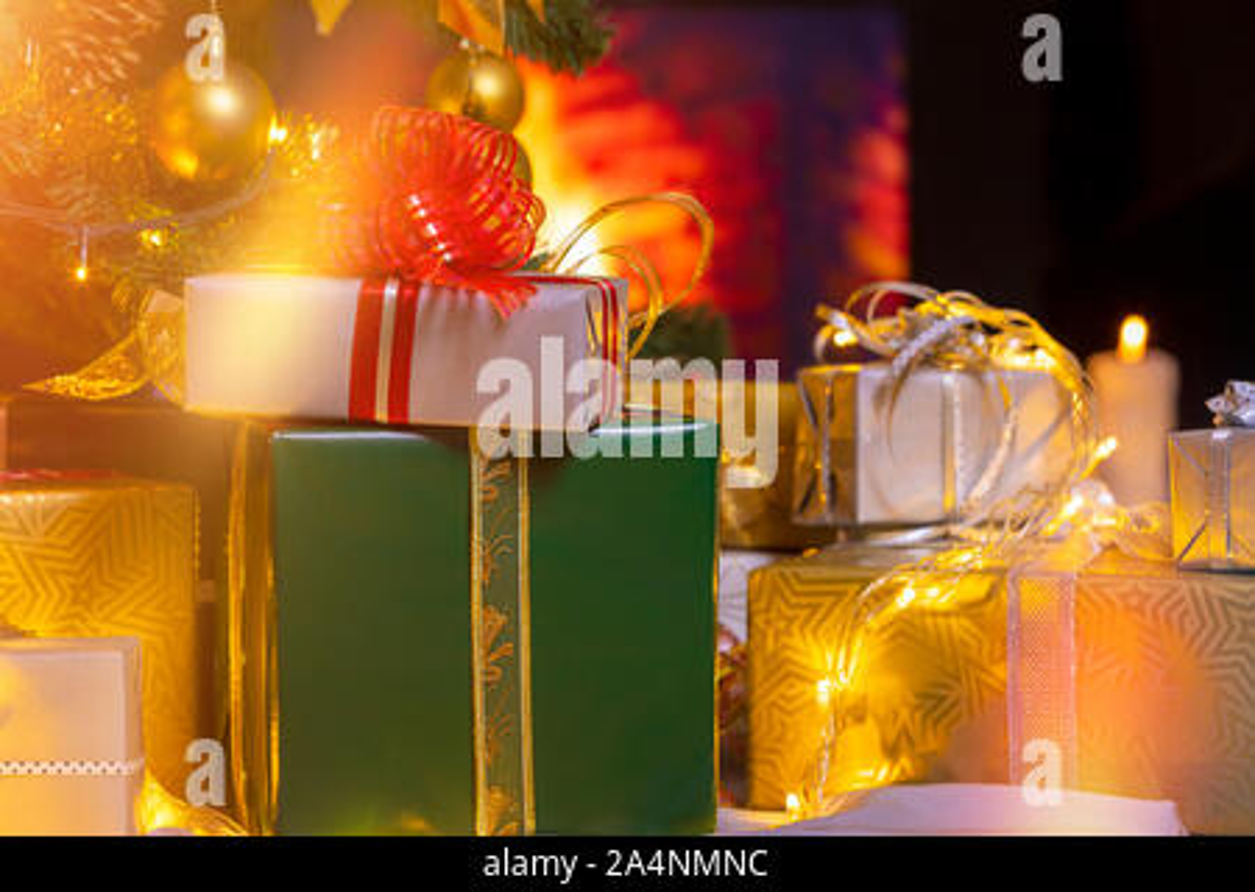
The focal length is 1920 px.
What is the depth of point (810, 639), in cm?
106.0
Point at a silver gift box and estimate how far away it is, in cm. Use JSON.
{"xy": [918, 441], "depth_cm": 117.4}
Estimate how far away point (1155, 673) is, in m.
1.012
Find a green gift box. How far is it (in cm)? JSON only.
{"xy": [478, 634], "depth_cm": 94.2}
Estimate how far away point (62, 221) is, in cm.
104.3
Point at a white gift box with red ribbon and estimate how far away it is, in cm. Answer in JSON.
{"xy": [402, 352], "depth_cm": 92.5}
